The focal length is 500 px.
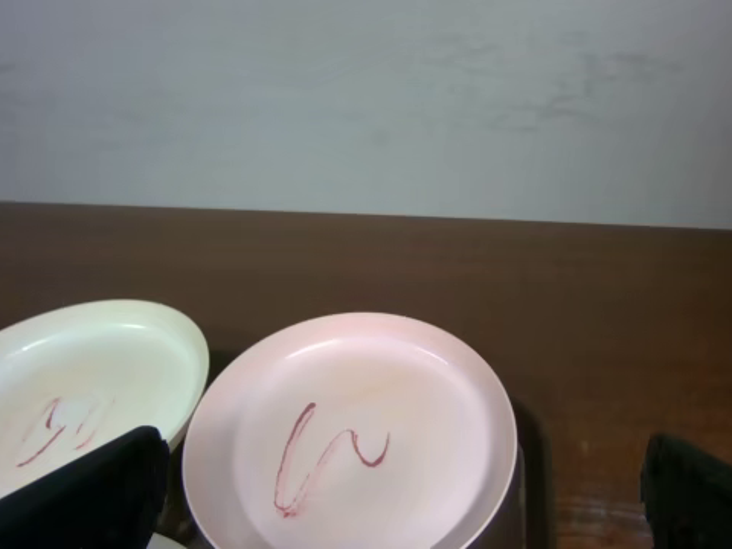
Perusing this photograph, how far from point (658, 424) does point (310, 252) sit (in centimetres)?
35.5

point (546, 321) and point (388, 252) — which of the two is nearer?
point (546, 321)

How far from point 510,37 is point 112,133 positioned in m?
0.46

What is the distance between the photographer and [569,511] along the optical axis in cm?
25.4

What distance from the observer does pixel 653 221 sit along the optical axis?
20.94 inches

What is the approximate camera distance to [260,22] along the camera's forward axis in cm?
50.4

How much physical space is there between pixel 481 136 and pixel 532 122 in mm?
55

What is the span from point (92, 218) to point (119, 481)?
2.074ft

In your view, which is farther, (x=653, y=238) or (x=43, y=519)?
(x=653, y=238)

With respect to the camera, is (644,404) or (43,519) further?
(644,404)

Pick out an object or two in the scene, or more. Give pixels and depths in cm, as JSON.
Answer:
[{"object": "white plate", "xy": [349, 436], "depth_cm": 29.4}]

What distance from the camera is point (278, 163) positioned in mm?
574

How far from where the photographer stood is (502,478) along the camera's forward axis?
25.0 cm

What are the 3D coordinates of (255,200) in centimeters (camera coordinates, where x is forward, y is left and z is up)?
(60.2, 13.1, 8.8)

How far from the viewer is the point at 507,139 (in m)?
0.52

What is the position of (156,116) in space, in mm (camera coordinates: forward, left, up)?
(572, 235, 178)

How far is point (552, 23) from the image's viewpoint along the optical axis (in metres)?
0.45

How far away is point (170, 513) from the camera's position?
0.27 m
